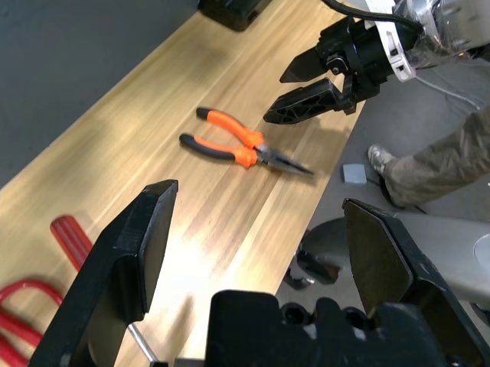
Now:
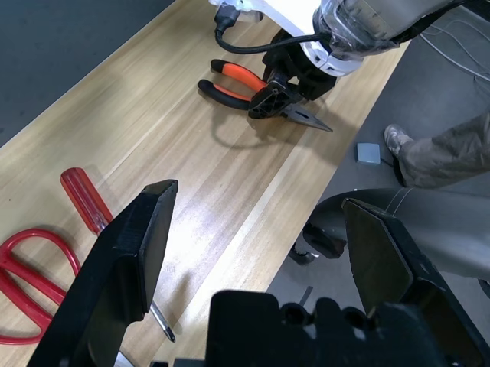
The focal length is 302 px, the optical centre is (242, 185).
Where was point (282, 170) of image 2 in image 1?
[268, 202]
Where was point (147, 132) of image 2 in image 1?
[135, 174]
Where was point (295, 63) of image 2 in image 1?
moved
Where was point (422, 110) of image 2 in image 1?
[401, 129]
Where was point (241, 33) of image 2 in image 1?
[221, 73]
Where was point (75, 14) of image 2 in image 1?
[62, 70]
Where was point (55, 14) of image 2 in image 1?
[43, 72]
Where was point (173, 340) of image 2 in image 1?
out of view
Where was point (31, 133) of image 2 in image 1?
[20, 183]
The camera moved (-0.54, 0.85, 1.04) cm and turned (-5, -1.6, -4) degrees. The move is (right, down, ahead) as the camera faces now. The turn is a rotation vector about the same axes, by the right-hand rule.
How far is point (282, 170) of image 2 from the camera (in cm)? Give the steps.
Same point in image 1: (268, 202)
Lens distortion: small
Corrected for the turn = (268, 202) rotated by (5, 1.6, 4) degrees = (276, 178)
Parallax in y = 178 - 170 = 8 px, too small to triangulate
Depth by eye ≈ 32.0 cm
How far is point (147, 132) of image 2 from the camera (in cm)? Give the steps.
Same point in image 1: (135, 174)
Lens distortion: small
Corrected for the turn = (135, 174) rotated by (5, 1.6, 4) degrees = (146, 141)
Parallax in y = 141 - 132 = 9 px, too small to triangulate
Depth by eye ≈ 32.9 cm
